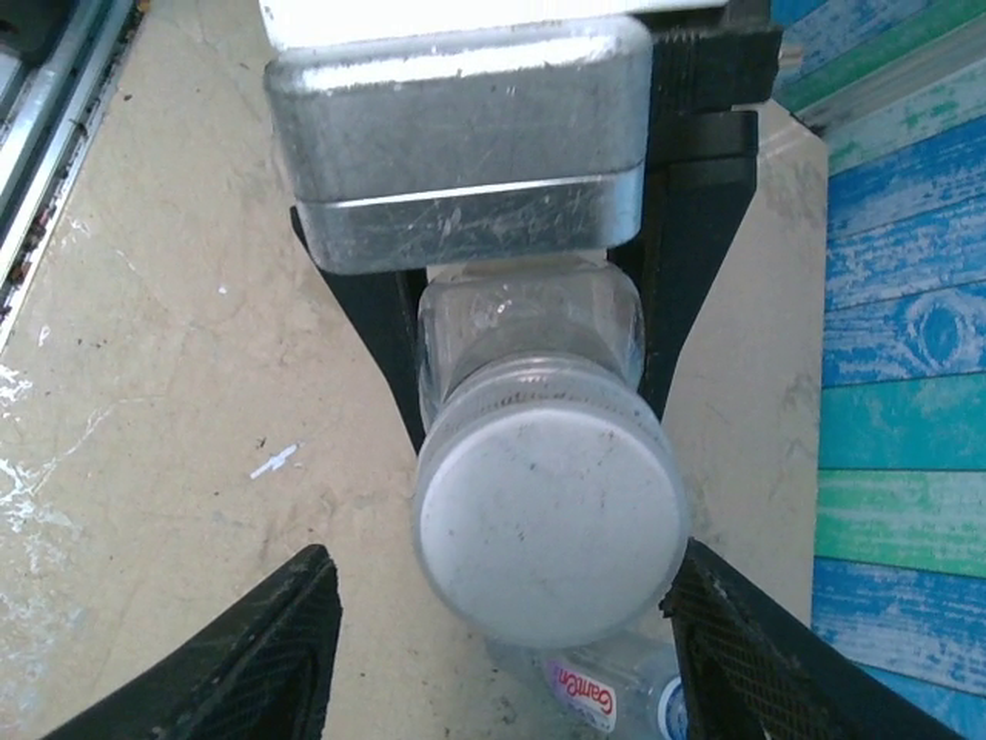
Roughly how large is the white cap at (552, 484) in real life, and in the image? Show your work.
Physical span ≈ 4.1 cm
Opposite edges: (552, 358), (552, 646)
Span in the image = 646 − 358 = 288 px
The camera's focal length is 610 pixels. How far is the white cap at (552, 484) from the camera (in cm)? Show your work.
Depth = focal length × physical span / span in the image = 610 × 4.1 / 288 = 8.7 cm
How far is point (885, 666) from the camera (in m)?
0.561
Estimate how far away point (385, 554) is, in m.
0.401
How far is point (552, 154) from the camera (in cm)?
6.4
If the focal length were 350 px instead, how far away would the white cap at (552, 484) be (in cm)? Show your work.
Depth = focal length × physical span / span in the image = 350 × 4.1 / 288 = 5.0 cm
